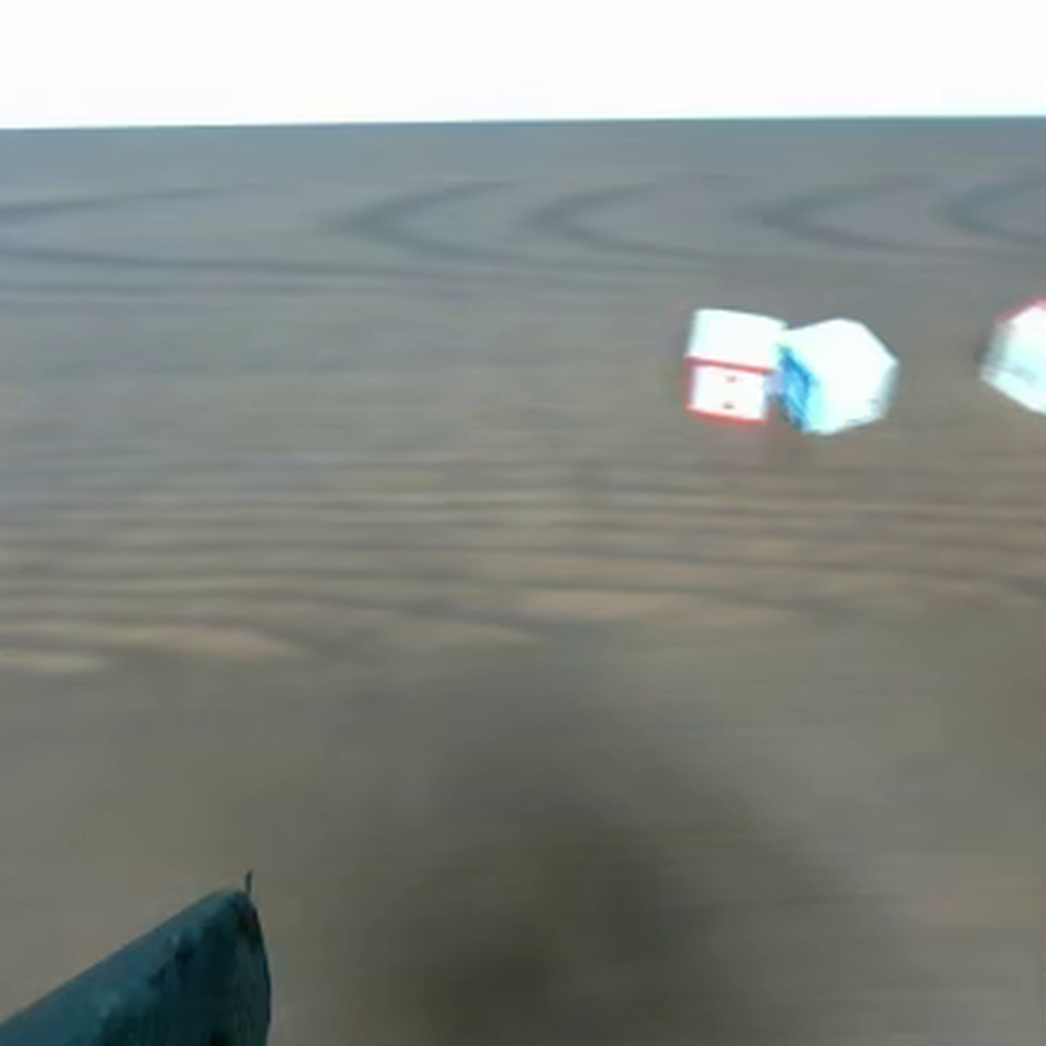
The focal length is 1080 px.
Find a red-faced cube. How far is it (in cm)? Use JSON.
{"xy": [734, 341], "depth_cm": 41.3}
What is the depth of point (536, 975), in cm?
28.5
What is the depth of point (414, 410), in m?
0.42
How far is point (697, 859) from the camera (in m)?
0.31
